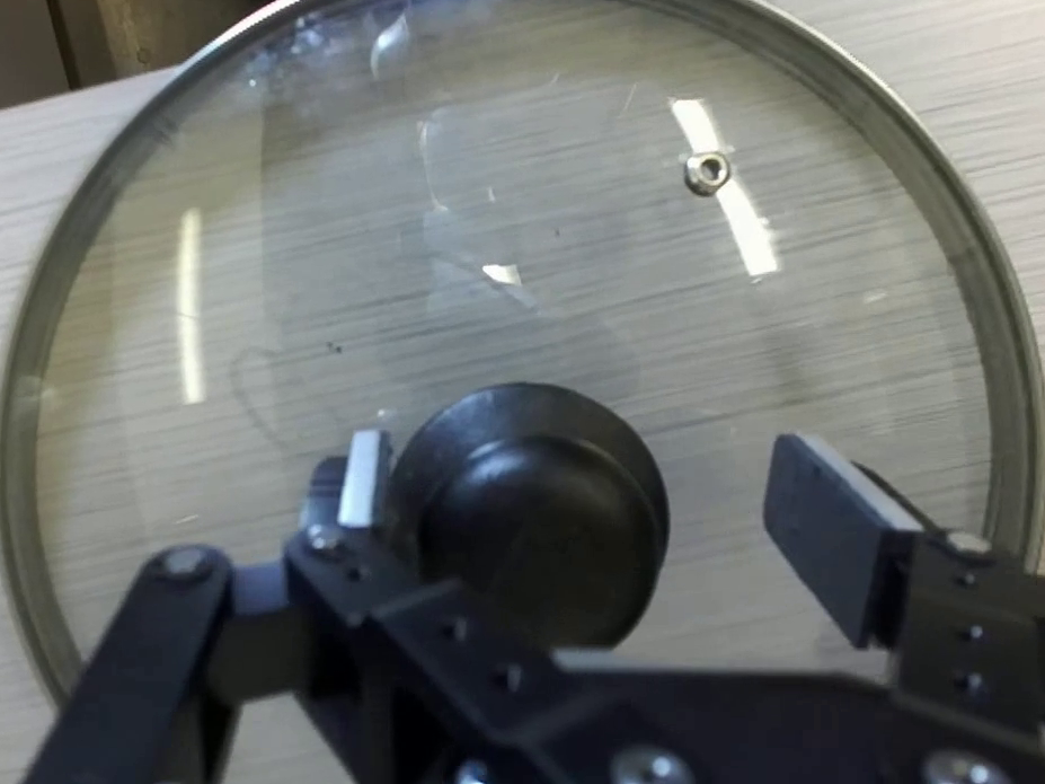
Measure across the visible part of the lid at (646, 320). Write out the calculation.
Actual span ≈ 24.6 cm
Edge pixels: (15, 338), (1022, 310)
Span in pixels = √((1022 - 15)² + (338 - 310)²) = 1007 px
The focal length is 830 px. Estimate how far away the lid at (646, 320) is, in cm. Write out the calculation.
Distance = focal length × actual span / span in pixels = 830 × 24.6 / 1007 = 20.3 cm
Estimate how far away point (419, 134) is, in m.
0.21
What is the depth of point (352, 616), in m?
0.10
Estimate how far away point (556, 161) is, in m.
0.21
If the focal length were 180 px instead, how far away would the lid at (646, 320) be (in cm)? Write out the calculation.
Distance = focal length × actual span / span in pixels = 180 × 24.6 / 1007 = 4.4 cm
